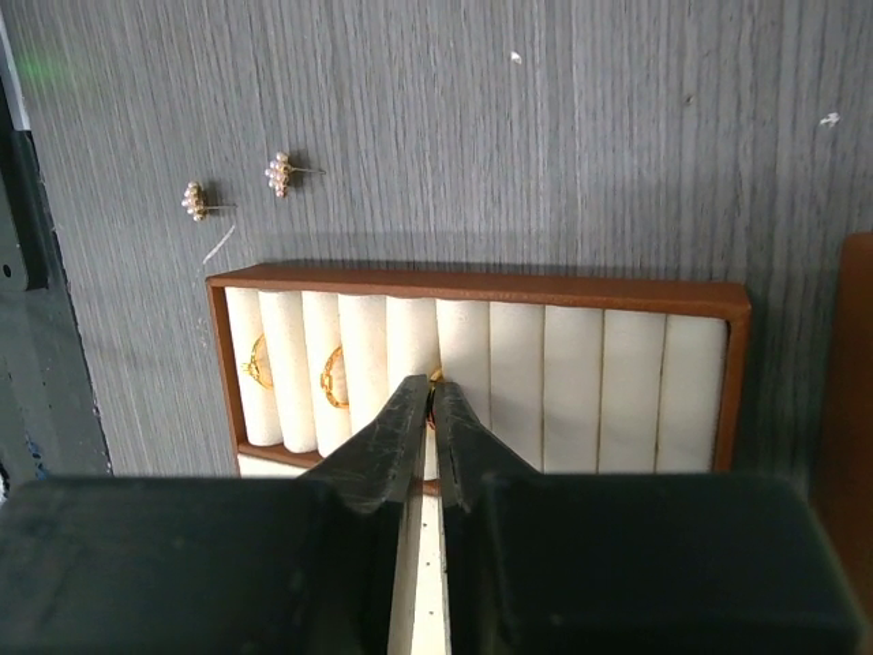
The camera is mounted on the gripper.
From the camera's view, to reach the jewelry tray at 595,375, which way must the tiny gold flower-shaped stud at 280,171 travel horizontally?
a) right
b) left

a)

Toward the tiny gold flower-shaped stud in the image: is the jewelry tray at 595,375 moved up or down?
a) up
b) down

a)

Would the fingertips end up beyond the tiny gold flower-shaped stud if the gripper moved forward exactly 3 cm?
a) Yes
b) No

b)

